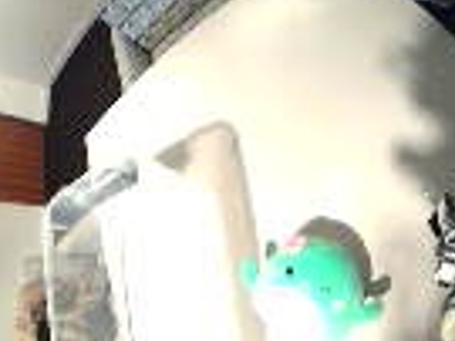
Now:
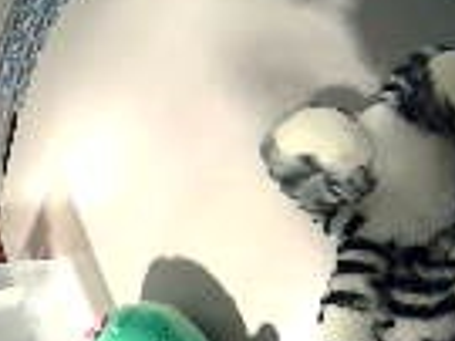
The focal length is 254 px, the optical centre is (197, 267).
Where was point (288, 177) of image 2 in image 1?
[454, 208]
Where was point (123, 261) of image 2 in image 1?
[281, 209]
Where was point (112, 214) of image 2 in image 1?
[284, 174]
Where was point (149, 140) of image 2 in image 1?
[340, 141]
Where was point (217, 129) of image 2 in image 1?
[391, 160]
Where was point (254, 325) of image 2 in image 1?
[377, 275]
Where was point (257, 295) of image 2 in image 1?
[385, 258]
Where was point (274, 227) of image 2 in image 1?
[407, 225]
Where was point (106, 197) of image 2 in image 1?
[281, 160]
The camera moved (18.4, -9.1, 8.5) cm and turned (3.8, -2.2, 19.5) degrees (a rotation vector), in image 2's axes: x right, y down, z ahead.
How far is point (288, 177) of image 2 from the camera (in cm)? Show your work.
In image 1: (454, 208)
Lens distortion: too large to triangulate
Estimated depth ≈ 7.7 cm
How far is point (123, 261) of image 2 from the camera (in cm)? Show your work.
In image 1: (281, 209)
Lens distortion: small
Without the rotation = (281, 209) rotated by (-3.8, 2.2, -19.5) degrees = (269, 200)
Disparity in x = 269 - 123 = 146 px
Pixels from centre = 269 - 197 = 72 px
Depth = (focal length * move right - pixels from centre * move ahead) / disparity = (254 * 18.4 - 72 * 8.5) / 146 = (4673.6 - 612) / 146 = 4061.6 / 146 = 27.8 cm
